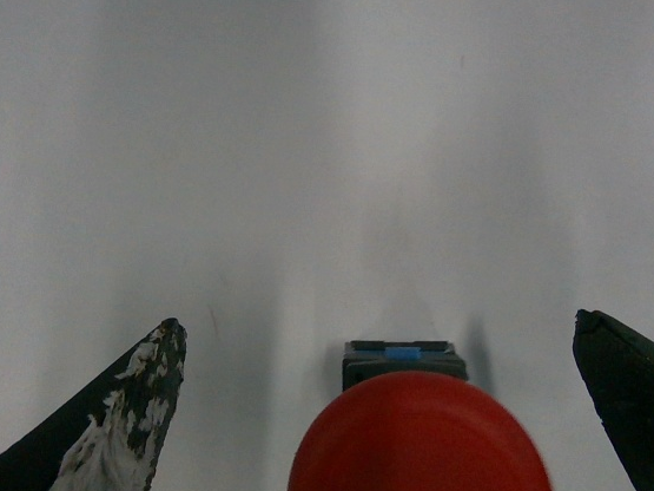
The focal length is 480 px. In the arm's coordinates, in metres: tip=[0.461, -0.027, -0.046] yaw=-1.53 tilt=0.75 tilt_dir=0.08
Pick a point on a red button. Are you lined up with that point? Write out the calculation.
Red button: at (420, 433)
Going straight down, the gripper lands at: (380, 332)
Error right in the picture ≈ 0.005 m
Error up in the picture ≈ -0.015 m
Picture right, in the arm's axes = (cos(yaw), sin(yaw)) = (cos(-1.53), sin(-1.53)) = (0.041, -0.999)
Picture up, in the arm's axes = (-sin(yaw), cos(yaw)) = (0.999, 0.041)
Move = error right × picture right + error up × picture up = 0.005 × (0.041, -0.999) + (-0.015) × (0.999, 0.041) = (-0.015, -0.006) m
Goal = tip + move = (0.461, -0.027) + (-0.015, -0.006) = (0.446, -0.033) m
Length of the move = √((-0.015)² + (-0.006)²) = 0.016 m
Lined up (within 0.02 m)? 0.016 < 0.02, so yes
